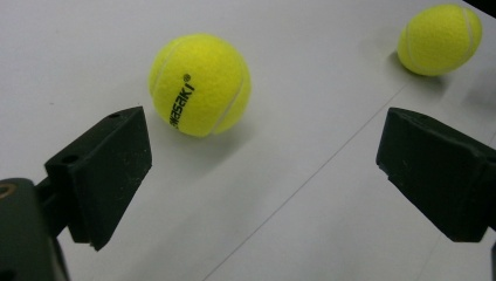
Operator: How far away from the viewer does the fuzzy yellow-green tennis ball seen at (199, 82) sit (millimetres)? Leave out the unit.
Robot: 139
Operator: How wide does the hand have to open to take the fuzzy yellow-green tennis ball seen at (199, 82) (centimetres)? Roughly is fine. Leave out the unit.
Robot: 6
